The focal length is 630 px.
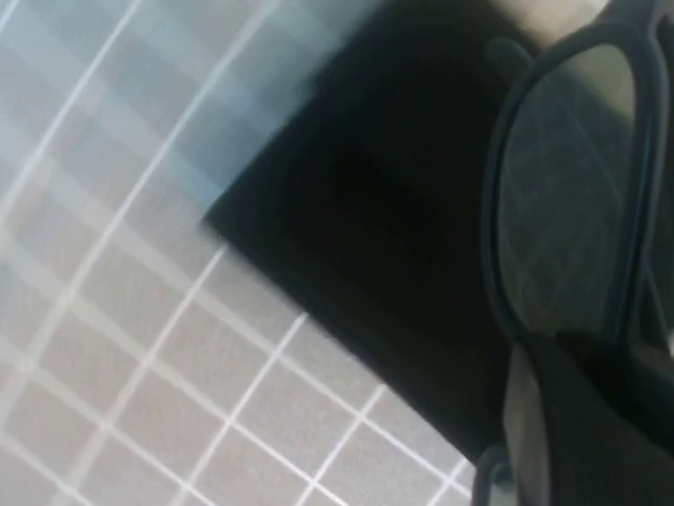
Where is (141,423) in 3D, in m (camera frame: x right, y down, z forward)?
(-0.091, 0.079, 0.310)

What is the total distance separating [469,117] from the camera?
262mm

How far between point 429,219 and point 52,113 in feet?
0.61

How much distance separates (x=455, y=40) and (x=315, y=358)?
15.2cm

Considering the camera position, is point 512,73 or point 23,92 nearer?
point 512,73

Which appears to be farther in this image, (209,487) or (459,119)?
(209,487)

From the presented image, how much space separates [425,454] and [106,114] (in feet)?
0.71

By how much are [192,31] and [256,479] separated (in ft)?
0.69

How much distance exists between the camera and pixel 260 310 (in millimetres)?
296

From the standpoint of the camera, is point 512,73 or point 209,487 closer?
point 512,73

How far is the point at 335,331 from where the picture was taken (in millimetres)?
288

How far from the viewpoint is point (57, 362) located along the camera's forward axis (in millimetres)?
315

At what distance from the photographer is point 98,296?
0.31 metres

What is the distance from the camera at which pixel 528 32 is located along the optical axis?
10.35 inches

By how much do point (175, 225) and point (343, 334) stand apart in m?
0.10

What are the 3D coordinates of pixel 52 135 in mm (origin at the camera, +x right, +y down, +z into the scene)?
(-132, -59, 305)

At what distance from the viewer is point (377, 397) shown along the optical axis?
0.959ft

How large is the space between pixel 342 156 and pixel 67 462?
20.3cm

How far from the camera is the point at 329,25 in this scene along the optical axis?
0.914 ft

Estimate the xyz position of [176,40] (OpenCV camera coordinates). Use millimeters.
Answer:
(-69, -100, 290)

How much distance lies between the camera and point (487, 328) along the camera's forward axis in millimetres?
269
